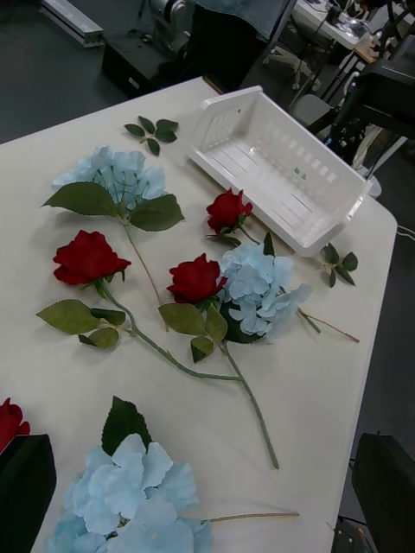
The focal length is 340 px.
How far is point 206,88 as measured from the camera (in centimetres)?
96.1

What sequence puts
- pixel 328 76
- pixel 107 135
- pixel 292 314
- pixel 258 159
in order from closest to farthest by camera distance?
pixel 292 314 → pixel 107 135 → pixel 258 159 → pixel 328 76

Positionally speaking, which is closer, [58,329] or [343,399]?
[58,329]

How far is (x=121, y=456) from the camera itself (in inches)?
12.27

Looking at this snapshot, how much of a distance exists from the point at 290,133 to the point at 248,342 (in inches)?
21.88

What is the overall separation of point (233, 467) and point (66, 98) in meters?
2.06

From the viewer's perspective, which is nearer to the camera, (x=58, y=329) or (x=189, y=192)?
(x=58, y=329)

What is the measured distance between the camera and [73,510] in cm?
30.1

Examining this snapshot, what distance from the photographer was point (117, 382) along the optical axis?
1.371ft

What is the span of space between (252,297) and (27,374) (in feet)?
1.02

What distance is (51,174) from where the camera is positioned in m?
0.56

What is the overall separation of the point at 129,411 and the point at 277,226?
46.5 cm

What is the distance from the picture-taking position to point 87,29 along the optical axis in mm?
2208

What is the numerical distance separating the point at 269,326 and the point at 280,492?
22.1 cm

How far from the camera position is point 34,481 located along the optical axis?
0.09 meters

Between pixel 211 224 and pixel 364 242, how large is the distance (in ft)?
1.50

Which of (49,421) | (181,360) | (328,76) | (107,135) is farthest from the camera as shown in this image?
(328,76)

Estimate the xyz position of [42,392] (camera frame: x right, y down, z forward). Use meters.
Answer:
(-0.183, 0.131, 0.378)

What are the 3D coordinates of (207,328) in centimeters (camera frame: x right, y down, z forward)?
(0.2, 7.6, 49.6)

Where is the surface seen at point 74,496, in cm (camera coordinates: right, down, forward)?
(-12.0, 20.2, 30.7)

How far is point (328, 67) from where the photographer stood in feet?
10.36

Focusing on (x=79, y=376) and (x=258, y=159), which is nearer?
(x=79, y=376)

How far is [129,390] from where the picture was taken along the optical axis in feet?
1.38
